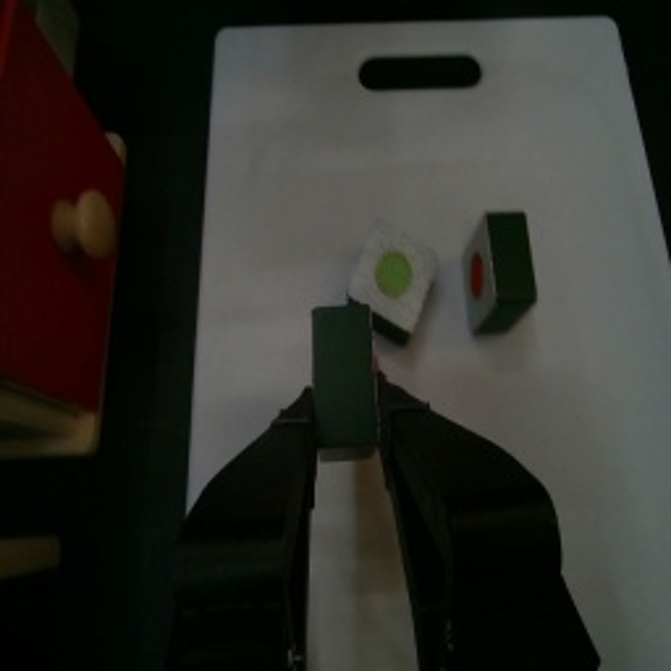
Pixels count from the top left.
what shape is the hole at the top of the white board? it's a long slot with rounded ends.
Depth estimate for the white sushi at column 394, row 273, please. 200 mm.
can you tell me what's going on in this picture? a black gripper is holding a dark green block over a white cutting board with two toy sushi pieces on it, next to a red piece of furniture with a wooden knob.
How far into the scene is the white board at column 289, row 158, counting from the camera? 237 mm.
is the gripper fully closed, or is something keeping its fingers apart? it's closed around a dark green block, which keeps its fingers apart.
